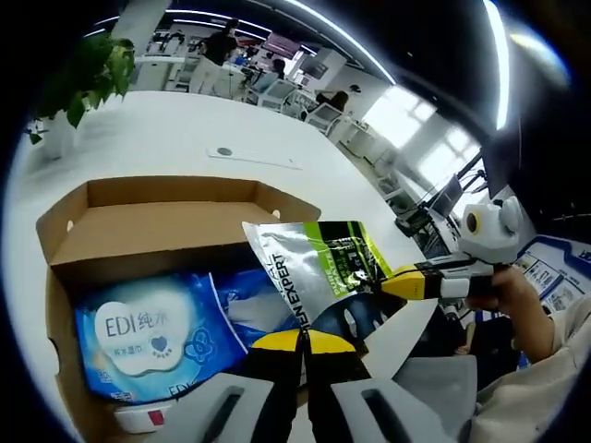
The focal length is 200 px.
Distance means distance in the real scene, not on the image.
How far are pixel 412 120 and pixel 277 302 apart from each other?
5.24 m

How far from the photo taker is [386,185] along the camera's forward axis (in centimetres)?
232.6

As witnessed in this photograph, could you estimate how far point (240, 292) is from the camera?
18.8 cm

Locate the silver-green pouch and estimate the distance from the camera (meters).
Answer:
[319, 272], 0.157 meters

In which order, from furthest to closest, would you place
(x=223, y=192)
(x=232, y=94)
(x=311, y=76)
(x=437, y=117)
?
(x=437, y=117), (x=311, y=76), (x=232, y=94), (x=223, y=192)

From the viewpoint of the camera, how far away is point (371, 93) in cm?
397.8

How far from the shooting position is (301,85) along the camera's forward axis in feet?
8.68

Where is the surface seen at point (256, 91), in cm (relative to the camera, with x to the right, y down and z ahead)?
(-63.4, -194.5, 194.0)

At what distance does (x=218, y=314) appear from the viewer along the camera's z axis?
159 mm

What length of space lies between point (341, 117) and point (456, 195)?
298.0 centimetres

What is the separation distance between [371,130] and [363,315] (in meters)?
5.14

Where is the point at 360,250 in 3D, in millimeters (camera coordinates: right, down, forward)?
(61, 11, 205)

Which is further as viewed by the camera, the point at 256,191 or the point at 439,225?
the point at 439,225

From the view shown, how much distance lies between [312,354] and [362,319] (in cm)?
10.6

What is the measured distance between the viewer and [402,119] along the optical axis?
371.5 cm

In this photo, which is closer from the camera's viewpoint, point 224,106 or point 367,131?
point 224,106

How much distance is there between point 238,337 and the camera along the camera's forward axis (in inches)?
6.26

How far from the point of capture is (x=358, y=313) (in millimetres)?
166

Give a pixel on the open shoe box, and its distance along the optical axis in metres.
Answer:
(138,217), 0.166 metres
